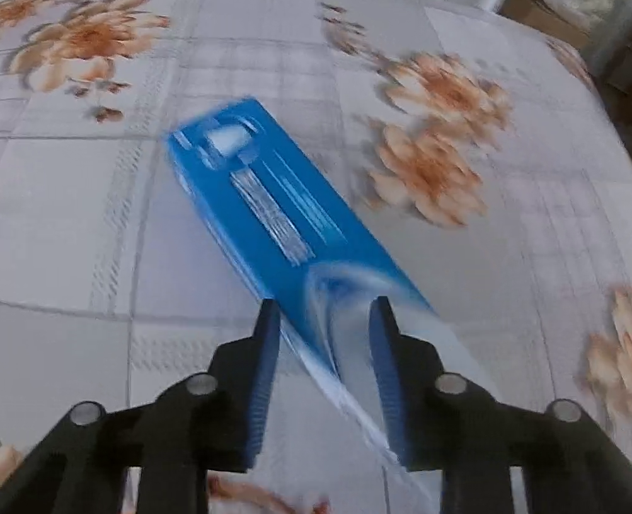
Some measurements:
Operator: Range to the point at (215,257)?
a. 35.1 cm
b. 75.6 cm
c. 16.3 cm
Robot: c
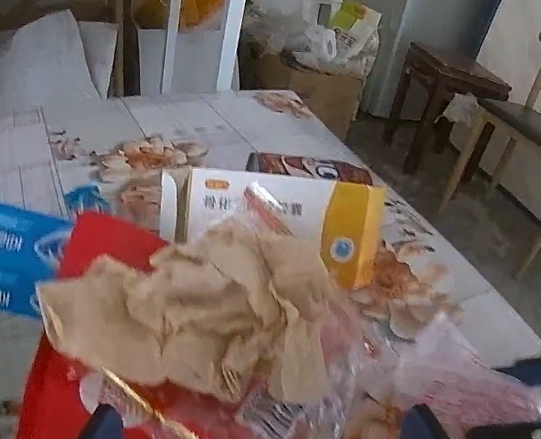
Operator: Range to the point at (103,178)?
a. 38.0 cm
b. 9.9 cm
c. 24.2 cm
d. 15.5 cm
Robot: a
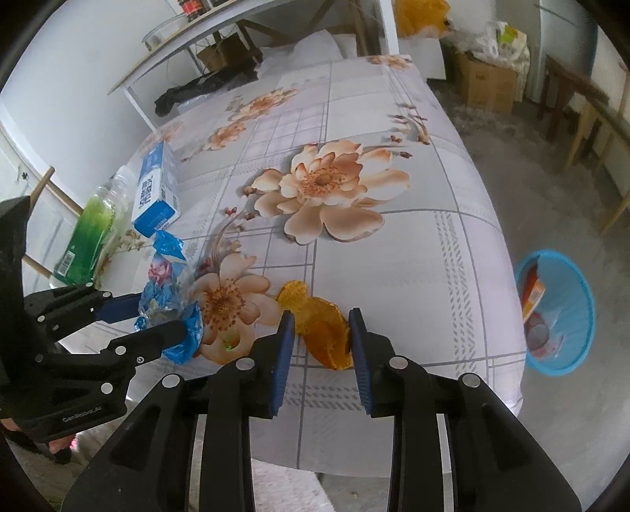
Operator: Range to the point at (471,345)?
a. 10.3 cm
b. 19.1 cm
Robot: a
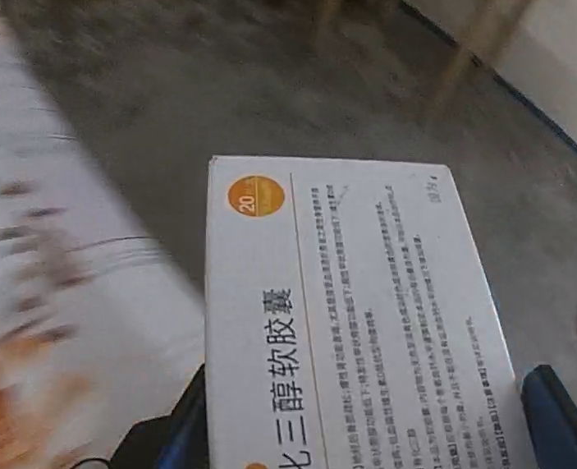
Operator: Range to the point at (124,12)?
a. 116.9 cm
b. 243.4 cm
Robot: a
